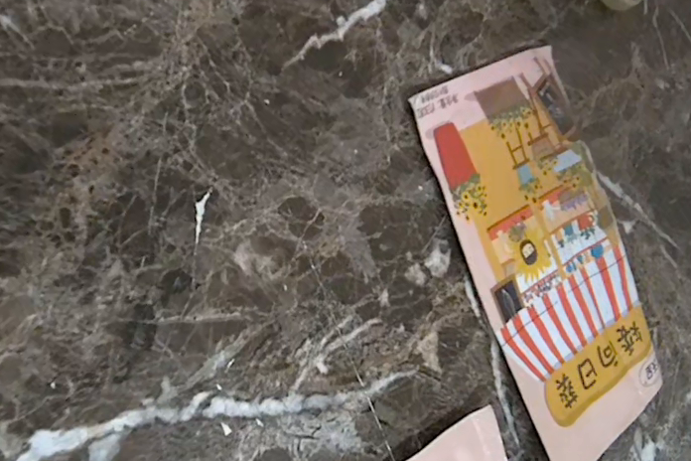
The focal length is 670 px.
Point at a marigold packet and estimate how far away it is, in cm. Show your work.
Pixel: (536, 229)
Endpoints: (476, 70), (613, 439)
Size in pixels = √((613 − 476)² + (439 − 70)²) = 394 px
Physical size ≈ 17.3 cm
Distance from the camera = focal length × physical size ÷ size in pixels = 670 × 17.3 ÷ 394 = 29.4 cm
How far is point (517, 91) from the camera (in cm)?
31.8
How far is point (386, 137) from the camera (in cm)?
27.5
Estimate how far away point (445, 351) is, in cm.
27.3
